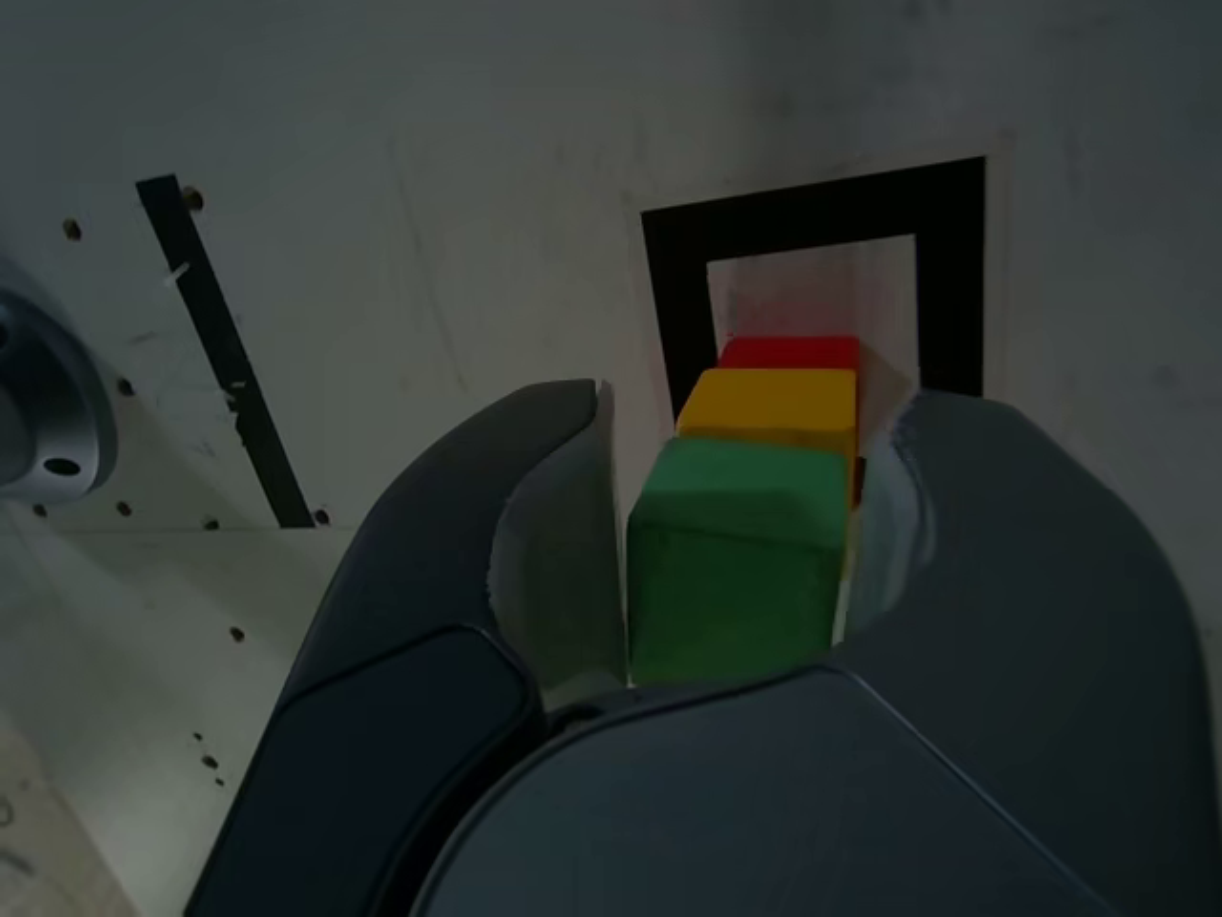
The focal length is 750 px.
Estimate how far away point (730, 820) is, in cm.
5.3
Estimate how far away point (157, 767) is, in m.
0.46
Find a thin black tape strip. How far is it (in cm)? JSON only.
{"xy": [172, 220], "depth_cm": 28.1}
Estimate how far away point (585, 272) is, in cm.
24.5
